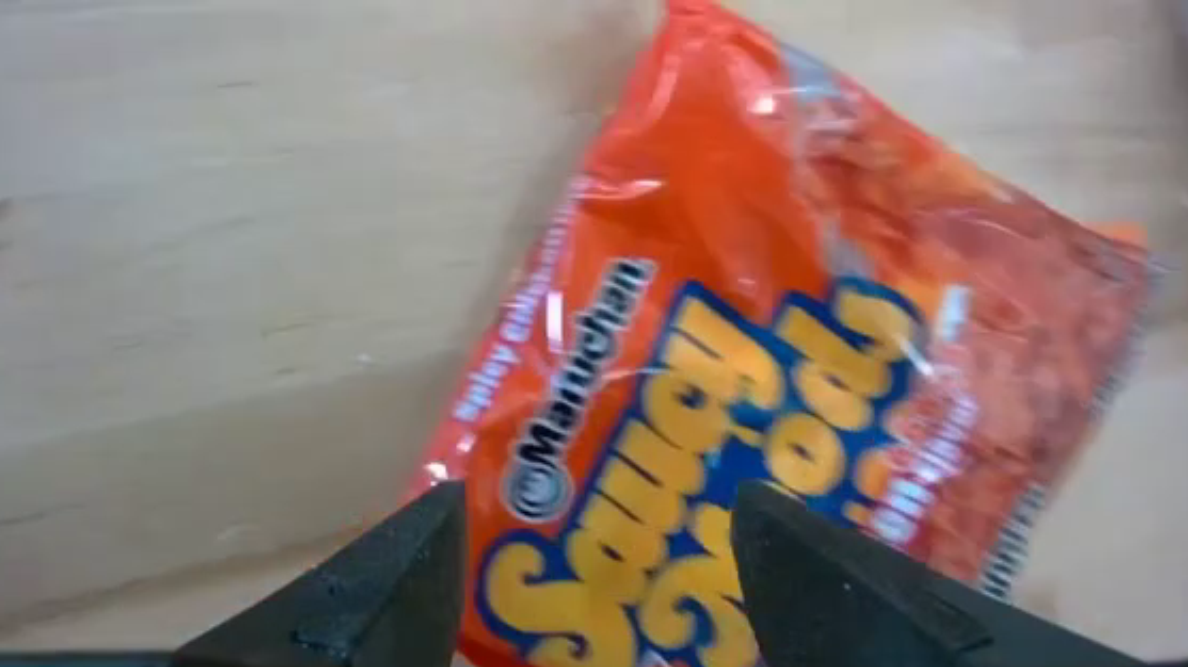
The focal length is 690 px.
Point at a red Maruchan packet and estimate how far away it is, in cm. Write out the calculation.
Location: (811, 316)
Endpoints: (511, 290), (1011, 570)
Size in the image = sqrt((1011 - 511)^2 + (570 - 290)^2) = 573 px
Real size ≈ 10.8 cm
Distance = focal length * real size / size in the image = 690 * 10.8 / 573 = 13.0 cm
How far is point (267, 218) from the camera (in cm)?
13.6
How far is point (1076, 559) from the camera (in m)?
0.177
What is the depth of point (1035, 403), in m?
0.131
